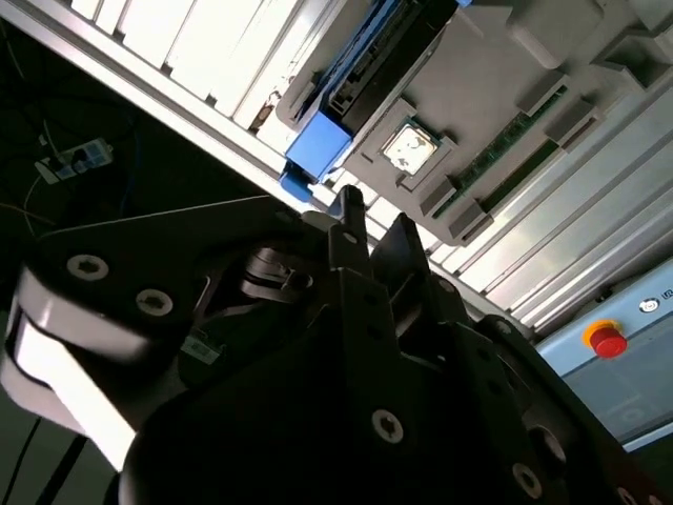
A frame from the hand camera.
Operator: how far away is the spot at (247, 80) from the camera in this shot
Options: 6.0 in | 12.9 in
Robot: 12.9 in
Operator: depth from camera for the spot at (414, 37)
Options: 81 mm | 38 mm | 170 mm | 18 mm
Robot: 170 mm
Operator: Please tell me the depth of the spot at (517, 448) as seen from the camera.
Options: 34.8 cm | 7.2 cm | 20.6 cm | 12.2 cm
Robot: 7.2 cm
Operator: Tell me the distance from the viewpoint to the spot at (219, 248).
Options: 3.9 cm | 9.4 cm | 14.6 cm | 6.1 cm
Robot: 9.4 cm
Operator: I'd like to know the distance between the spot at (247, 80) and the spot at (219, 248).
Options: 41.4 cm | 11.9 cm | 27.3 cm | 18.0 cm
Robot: 27.3 cm
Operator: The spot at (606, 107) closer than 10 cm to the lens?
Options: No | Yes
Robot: No
